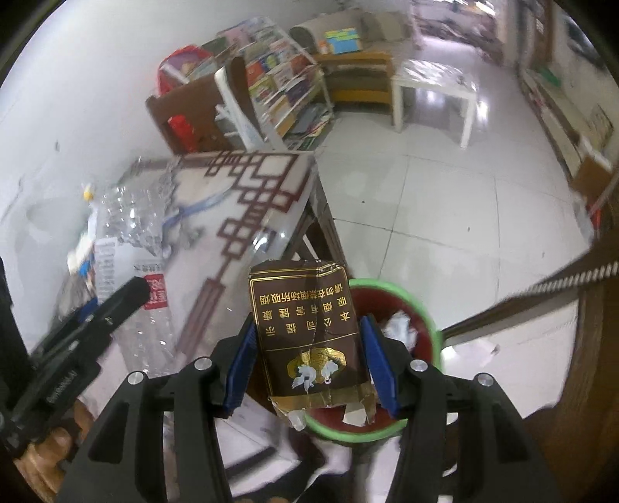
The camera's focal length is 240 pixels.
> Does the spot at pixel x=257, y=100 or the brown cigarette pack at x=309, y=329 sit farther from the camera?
spot at pixel x=257, y=100
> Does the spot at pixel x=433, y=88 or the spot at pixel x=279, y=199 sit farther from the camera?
spot at pixel x=433, y=88
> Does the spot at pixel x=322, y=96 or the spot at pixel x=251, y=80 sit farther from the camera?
spot at pixel x=322, y=96
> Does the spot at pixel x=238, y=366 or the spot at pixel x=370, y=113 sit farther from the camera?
spot at pixel x=370, y=113
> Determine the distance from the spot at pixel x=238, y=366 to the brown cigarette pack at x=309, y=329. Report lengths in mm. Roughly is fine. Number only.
41
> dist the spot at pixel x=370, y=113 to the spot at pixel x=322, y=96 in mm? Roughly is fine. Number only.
424
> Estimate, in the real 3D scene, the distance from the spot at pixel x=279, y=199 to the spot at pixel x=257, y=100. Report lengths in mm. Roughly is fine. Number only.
1005
